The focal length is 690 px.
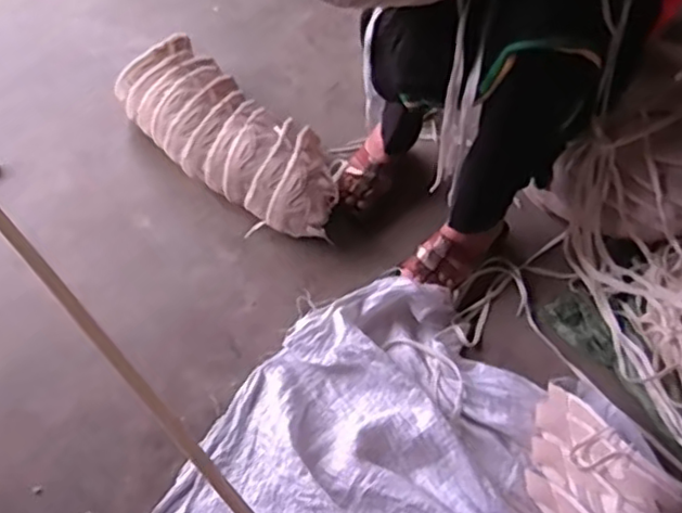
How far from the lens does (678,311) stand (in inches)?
40.59

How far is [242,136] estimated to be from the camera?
1.199 metres

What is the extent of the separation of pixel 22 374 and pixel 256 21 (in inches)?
39.12

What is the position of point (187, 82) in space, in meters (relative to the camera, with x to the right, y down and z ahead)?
(-0.287, -0.323, 1.285)

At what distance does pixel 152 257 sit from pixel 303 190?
0.298 meters

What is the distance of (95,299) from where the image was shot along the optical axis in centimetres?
115.4

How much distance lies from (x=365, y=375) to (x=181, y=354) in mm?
301

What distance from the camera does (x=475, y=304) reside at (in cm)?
117.9

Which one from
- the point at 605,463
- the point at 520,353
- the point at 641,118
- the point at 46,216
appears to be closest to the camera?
the point at 605,463

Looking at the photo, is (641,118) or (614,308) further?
(614,308)

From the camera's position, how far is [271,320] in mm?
1141

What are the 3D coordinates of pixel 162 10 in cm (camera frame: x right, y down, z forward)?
(-43.3, -59.5, 166.9)

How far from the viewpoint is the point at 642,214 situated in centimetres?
107.2

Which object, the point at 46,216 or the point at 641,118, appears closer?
the point at 641,118

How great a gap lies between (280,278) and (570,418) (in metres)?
0.519

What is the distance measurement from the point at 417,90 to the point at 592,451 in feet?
1.756

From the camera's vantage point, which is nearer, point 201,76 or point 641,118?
point 641,118

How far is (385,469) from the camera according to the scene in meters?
0.955

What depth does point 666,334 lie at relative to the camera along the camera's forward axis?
3.411 feet

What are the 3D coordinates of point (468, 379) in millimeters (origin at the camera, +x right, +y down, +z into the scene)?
(199, 191, 1076)

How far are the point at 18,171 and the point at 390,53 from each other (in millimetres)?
788

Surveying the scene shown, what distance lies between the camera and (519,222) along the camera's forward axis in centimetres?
133.8

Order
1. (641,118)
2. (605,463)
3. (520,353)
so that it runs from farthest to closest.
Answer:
(520,353) → (641,118) → (605,463)
